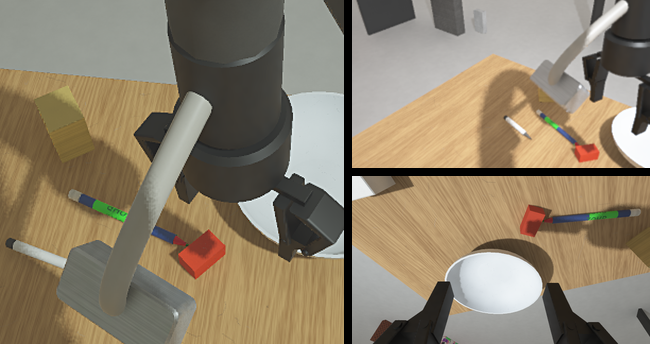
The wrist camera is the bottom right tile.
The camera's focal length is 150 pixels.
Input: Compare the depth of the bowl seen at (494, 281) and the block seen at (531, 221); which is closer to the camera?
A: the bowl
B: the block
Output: B
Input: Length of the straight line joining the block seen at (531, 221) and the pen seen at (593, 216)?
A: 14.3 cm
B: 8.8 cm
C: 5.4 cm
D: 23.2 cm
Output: B
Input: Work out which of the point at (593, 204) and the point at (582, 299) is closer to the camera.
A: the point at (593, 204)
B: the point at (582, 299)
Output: A
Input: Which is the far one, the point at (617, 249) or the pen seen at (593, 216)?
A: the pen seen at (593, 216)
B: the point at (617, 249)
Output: B
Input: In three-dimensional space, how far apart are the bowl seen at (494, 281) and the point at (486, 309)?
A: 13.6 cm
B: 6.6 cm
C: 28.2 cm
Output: B
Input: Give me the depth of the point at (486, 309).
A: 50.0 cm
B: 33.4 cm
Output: B
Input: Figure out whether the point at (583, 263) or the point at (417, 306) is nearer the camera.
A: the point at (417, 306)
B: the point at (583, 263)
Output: B
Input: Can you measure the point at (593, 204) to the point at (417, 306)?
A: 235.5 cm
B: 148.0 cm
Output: A
